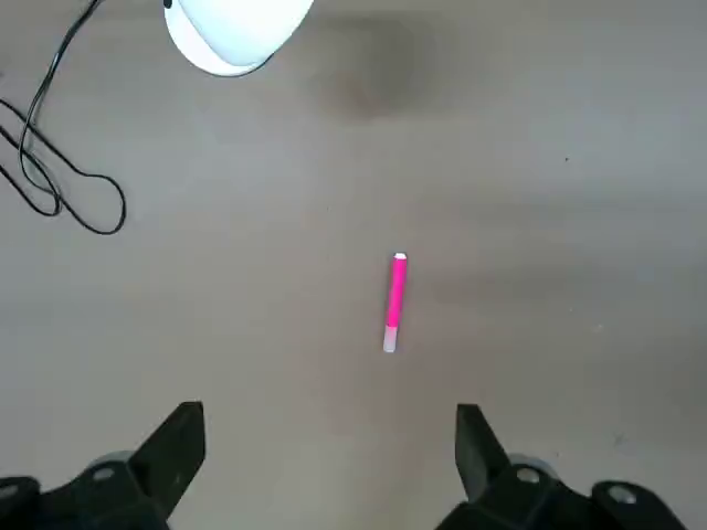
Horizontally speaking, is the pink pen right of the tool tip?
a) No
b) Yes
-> b
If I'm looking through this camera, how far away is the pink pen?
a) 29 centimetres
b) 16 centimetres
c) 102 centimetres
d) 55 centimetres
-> d
